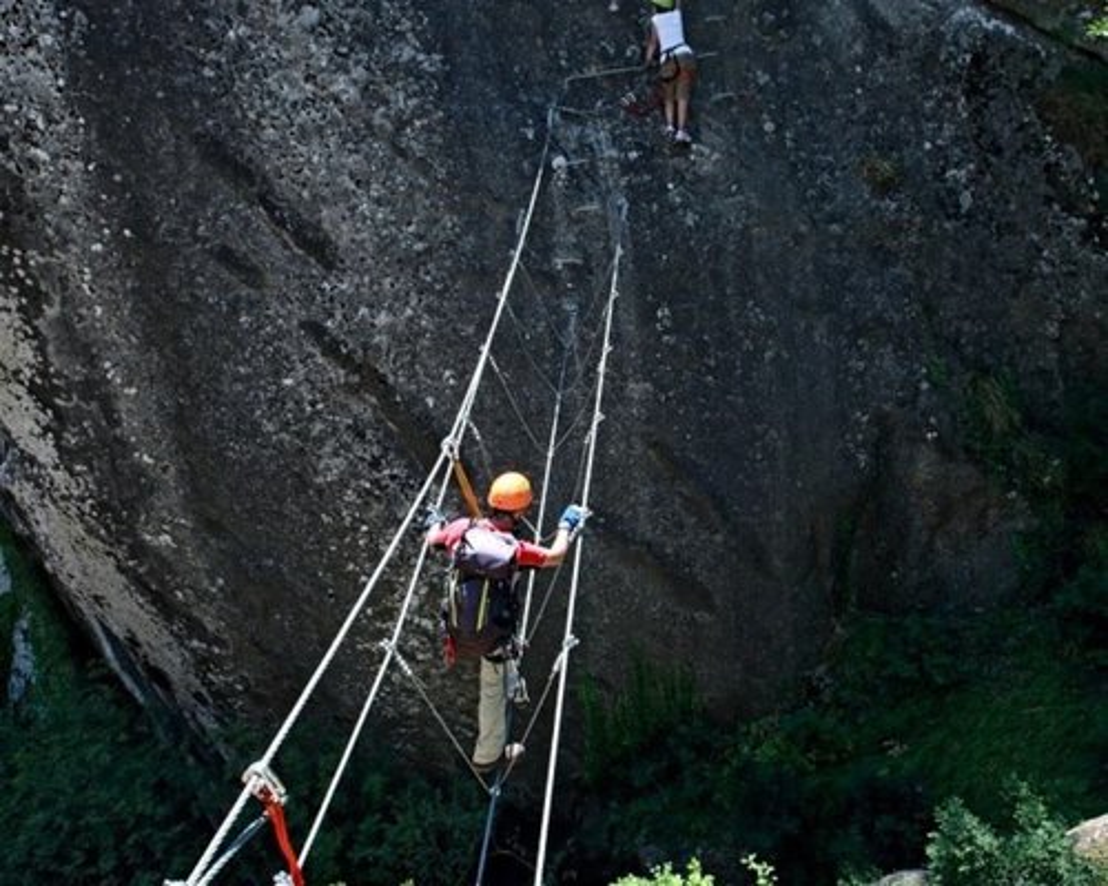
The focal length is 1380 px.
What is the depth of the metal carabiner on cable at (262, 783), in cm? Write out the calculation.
Edge pixels: (250, 765), (283, 805)
Actual size ≈ 19.1 cm
Apparent size = √((283 − 250)² + (805 − 765)²) = 52 px
Depth = focal length × actual size / apparent size = 1380 × 19.1 / 52 = 506.9 cm
